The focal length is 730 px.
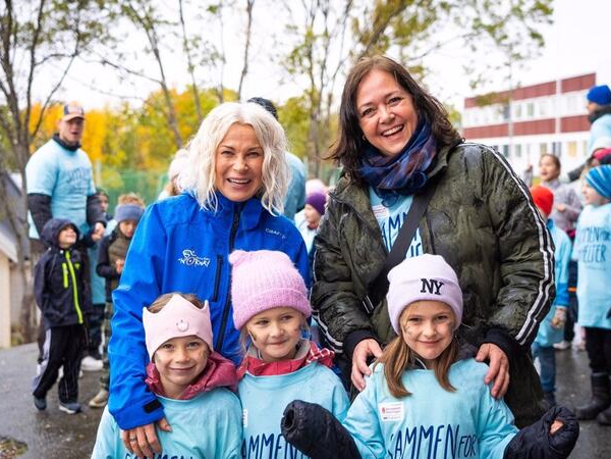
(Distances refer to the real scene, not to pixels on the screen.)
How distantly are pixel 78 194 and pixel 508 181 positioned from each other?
516 cm

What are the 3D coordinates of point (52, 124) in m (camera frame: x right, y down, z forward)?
(-10.03, -4.14, 28.83)

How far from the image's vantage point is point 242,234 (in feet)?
9.99

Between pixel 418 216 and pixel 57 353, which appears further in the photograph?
pixel 57 353

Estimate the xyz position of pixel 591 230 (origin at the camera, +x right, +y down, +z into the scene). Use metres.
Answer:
(2.31, 0.00, 5.93)

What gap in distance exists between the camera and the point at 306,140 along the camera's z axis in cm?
1681

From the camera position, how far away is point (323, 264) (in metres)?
3.02

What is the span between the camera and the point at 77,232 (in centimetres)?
657

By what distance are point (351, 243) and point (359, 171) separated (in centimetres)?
29

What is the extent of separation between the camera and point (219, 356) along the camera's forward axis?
9.54 ft

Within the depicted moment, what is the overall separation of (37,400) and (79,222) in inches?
66.7

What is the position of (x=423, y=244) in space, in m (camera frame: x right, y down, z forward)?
(0.44, 0.06, 2.76)

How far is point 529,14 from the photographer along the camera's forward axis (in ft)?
44.7

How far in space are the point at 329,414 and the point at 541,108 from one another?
50.4m

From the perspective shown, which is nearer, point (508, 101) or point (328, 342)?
point (328, 342)

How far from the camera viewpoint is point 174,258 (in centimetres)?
292

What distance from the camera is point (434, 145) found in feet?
9.25

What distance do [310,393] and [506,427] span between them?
73 centimetres

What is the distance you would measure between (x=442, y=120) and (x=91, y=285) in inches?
206

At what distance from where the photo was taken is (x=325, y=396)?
2808 mm

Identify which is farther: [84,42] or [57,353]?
[84,42]

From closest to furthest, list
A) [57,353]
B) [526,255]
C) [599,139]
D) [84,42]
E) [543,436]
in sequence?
[543,436] < [526,255] < [57,353] < [599,139] < [84,42]

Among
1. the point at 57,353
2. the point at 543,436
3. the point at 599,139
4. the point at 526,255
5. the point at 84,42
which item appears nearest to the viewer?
the point at 543,436
